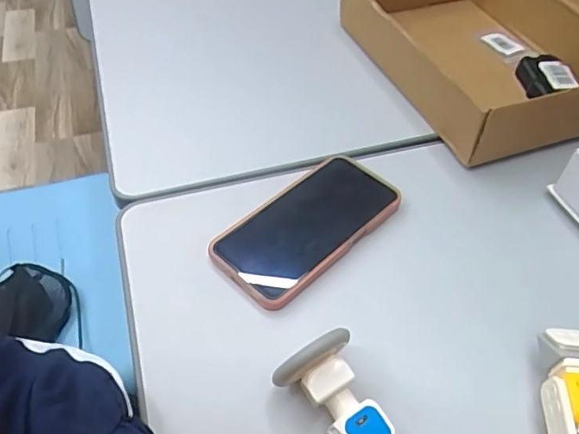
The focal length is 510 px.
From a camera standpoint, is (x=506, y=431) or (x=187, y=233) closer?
(x=506, y=431)

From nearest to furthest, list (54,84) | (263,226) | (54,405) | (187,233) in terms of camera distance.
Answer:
1. (54,405)
2. (263,226)
3. (187,233)
4. (54,84)

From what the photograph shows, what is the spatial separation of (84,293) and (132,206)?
339 millimetres

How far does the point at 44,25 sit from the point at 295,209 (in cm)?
177.9

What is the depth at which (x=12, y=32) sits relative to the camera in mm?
1763

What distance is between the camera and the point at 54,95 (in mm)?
1549

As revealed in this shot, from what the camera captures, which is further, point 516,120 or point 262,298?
point 516,120

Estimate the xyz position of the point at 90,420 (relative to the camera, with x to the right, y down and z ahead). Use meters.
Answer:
(-0.118, 0.122, 0.304)

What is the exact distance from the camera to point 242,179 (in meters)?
0.482

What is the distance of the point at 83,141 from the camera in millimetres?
1428

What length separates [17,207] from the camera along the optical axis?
2.720ft

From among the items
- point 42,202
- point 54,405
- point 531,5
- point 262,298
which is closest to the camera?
point 54,405

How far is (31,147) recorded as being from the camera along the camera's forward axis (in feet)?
4.624

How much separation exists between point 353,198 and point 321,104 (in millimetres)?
365

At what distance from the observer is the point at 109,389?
0.325 m

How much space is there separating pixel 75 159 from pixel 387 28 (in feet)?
3.478

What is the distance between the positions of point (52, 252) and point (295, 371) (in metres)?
0.592

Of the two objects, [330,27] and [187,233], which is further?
[330,27]

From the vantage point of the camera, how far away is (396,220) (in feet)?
1.493

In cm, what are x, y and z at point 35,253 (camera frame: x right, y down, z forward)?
(-38.2, 5.5, 77.8)

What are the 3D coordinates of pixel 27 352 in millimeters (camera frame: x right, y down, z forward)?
(-194, 101, 381)

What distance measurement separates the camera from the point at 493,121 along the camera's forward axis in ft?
1.505

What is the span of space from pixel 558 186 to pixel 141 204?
1.237 ft
